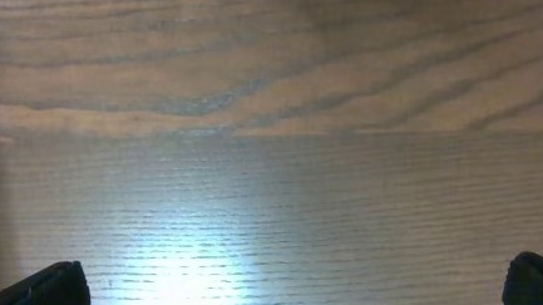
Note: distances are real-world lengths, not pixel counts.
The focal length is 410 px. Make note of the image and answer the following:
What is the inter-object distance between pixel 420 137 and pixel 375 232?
0.06 m

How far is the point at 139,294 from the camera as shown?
26.6 cm

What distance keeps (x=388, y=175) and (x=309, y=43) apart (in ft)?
0.30

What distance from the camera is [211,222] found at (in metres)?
0.26

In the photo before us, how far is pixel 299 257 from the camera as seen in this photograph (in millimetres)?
255

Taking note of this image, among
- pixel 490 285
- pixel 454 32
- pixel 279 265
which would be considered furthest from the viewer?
pixel 279 265

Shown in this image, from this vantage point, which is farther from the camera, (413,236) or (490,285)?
(413,236)

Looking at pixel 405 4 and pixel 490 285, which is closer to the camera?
pixel 490 285

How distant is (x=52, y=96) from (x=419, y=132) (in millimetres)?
227

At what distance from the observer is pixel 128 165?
257mm

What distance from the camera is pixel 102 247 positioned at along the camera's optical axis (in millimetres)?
265

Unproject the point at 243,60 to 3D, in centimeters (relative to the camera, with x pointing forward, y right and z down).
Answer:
(24.4, -1.6, -5.5)

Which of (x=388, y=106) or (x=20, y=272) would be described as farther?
(x=20, y=272)

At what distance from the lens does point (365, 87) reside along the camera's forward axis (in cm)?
24.0

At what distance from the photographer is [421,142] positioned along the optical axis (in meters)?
0.24

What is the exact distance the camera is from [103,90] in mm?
254

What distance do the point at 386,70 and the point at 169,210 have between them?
15.8cm

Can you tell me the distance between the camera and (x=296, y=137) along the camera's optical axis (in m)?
0.25

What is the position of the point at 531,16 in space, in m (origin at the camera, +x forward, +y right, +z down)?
(0.227, 0.150, -0.078)

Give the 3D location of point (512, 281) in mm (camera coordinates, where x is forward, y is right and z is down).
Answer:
(81, 49, 26)

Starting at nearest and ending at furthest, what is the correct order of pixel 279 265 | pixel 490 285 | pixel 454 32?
pixel 490 285, pixel 454 32, pixel 279 265

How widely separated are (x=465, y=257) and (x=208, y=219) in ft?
0.52
